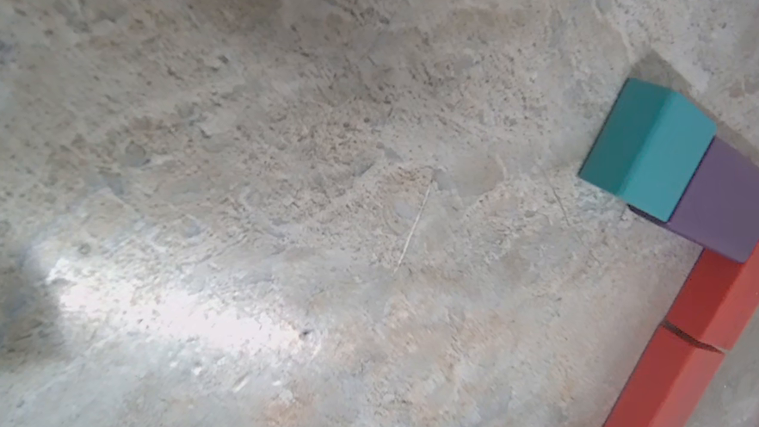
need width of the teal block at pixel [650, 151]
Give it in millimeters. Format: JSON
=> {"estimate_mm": 30}
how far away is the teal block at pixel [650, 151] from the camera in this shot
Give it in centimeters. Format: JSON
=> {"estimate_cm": 15.4}
